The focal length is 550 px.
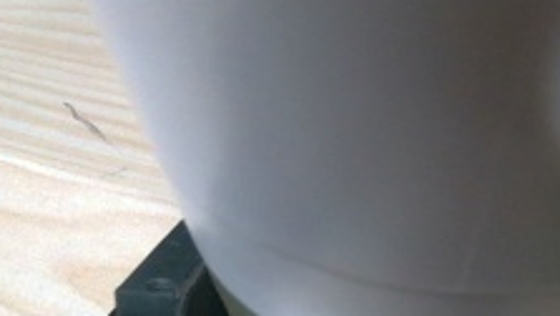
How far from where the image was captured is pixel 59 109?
0.22m

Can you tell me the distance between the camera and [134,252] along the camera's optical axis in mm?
165

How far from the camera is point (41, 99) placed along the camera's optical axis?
223 mm

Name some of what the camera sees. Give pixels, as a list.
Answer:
- upright white jar (408, 106)

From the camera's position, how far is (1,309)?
0.524 ft

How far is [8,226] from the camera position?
0.593 feet

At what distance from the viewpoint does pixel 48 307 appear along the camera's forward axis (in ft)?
0.51

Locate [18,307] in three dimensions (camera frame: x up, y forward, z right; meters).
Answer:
(-0.041, 0.159, -0.070)

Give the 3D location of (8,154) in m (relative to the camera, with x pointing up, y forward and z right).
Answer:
(0.001, 0.203, -0.090)

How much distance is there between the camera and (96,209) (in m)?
0.18

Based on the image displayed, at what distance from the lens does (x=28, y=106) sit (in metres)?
0.22
